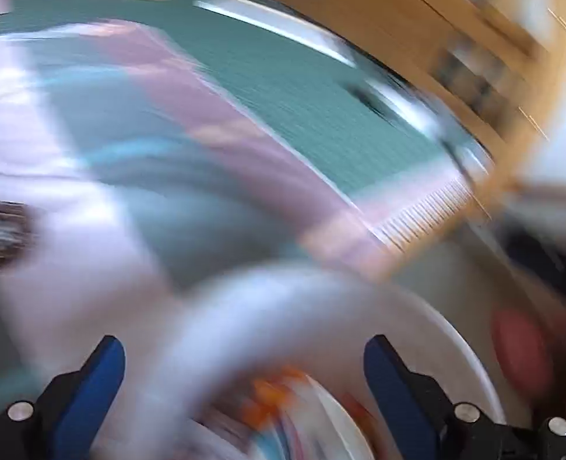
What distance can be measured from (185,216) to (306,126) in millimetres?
340

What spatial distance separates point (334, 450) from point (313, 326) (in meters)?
0.103

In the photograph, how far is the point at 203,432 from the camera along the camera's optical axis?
0.261 meters

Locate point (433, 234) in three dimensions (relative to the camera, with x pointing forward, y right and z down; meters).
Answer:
(0.606, 0.273, 0.005)

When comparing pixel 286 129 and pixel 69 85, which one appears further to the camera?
pixel 286 129

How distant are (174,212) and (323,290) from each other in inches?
6.69

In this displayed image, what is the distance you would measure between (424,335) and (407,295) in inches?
1.52

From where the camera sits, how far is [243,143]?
0.478m

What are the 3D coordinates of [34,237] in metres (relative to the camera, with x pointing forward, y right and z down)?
(0.252, -0.210, 0.004)

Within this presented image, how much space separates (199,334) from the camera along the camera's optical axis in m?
0.195

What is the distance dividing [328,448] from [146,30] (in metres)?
0.766

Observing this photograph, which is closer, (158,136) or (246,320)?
(246,320)

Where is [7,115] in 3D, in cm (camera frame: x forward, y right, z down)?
(33.2, -33.6, -15.0)

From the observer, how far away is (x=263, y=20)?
113.0 cm

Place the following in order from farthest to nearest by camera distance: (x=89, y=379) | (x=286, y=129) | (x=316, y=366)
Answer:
(x=286, y=129) → (x=316, y=366) → (x=89, y=379)

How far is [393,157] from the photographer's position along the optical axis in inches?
26.93

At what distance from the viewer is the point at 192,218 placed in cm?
34.5

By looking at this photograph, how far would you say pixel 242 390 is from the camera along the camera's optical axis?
0.964 ft

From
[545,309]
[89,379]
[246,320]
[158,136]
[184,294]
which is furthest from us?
[545,309]

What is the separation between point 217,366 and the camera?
0.239m

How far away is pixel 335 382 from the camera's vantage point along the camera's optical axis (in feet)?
1.029

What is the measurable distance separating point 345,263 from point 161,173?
0.228 m

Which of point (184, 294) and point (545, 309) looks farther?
point (545, 309)
